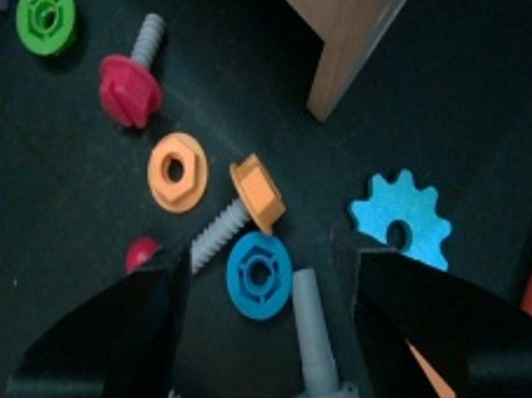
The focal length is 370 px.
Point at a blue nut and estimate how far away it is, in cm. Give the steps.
Position in the image: (258, 272)
Opposite edges: (226, 275), (291, 275)
Size in pixels = 291 − 226 = 65 px
True size ≈ 2.9 cm
Distance from the camera = focal length × true size ÷ size in pixels = 370 × 2.9 ÷ 65 = 16.5 cm
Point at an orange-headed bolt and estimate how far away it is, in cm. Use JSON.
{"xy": [258, 190], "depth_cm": 14.9}
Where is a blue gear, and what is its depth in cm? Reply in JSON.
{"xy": [408, 218], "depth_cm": 17.1}
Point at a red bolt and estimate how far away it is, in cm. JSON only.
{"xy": [123, 78], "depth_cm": 15.3}
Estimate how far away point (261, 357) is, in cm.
17.3
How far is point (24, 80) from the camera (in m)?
0.180
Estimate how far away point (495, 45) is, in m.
0.177
